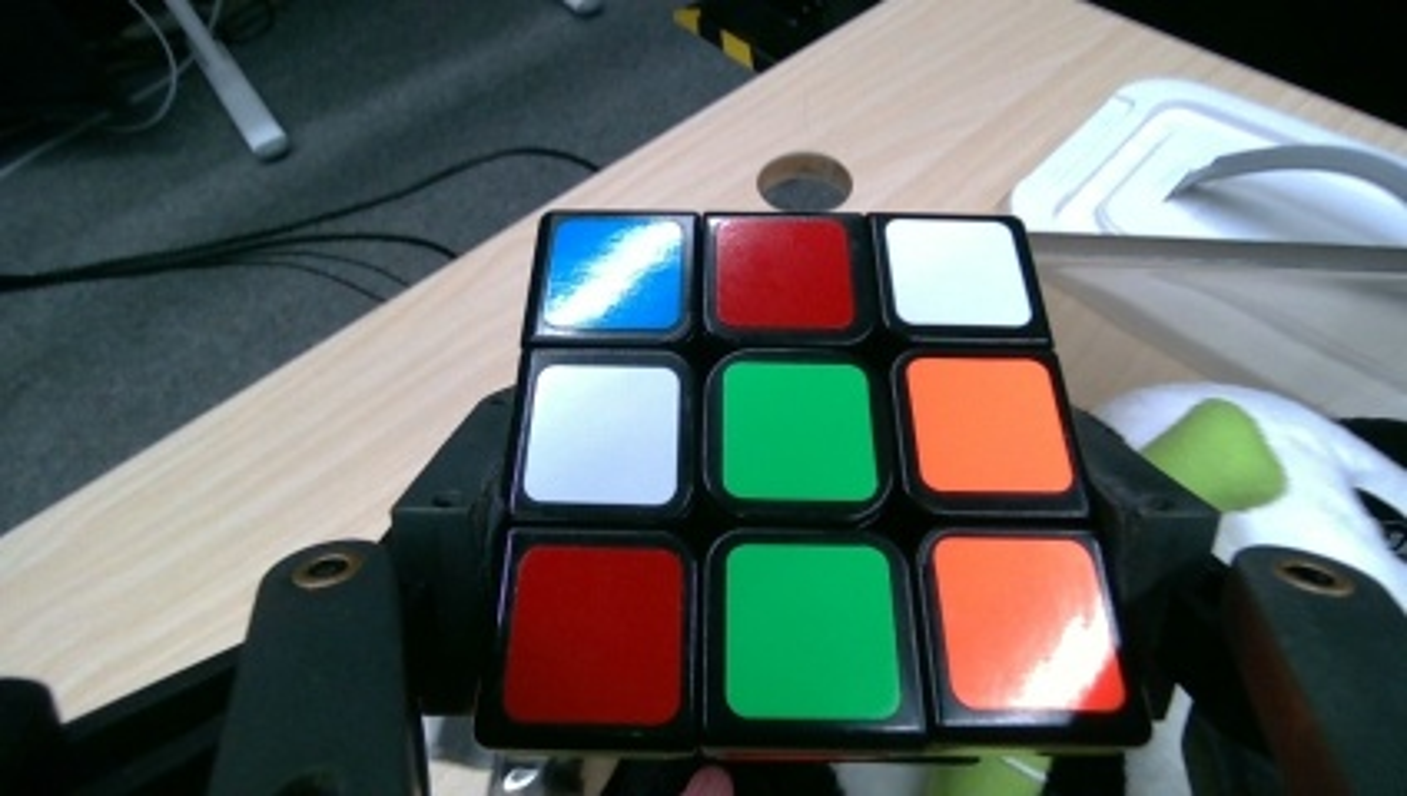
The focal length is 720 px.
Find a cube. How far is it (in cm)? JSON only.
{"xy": [798, 475], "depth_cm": 7.5}
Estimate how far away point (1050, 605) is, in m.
0.069
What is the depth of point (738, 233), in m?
0.091
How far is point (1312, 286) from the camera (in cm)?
17.1
